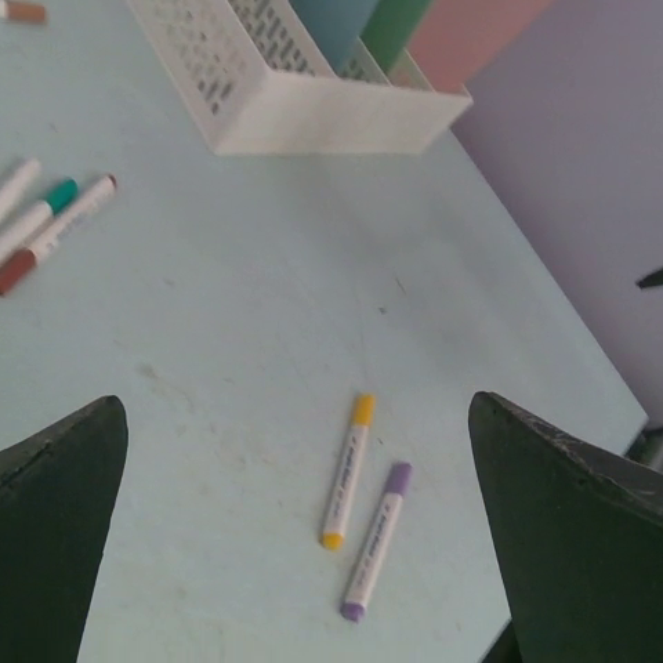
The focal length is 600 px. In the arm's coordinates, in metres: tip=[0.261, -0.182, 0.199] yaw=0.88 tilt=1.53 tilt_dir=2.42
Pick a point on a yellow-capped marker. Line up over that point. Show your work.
Yellow-capped marker: at (365, 404)
Where the gripper would land: (71, 575)
Offset right in the picture ≈ 0.180 m
Offset up in the picture ≈ 0.146 m
Picture right, in the arm's axes = (cos(yaw), sin(yaw)) = (cos(0.88), sin(0.88)) = (0.637, 0.771)
Picture up, in the arm's axes = (-sin(yaw), cos(yaw)) = (-0.771, 0.637)
Move = offset right · picture right + offset up · picture up = 0.180 · (0.637, 0.771) + 0.146 · (-0.771, 0.637) = (0.002, 0.232) m
Goal = tip + move = (0.261, -0.182) + (0.002, 0.232) = (0.263, 0.050) m
Length of the move = √(0.002² + 0.232²) = 0.232 m
Lined up already (within 0.02 m)? 0.232 ≥ 0.02, so no
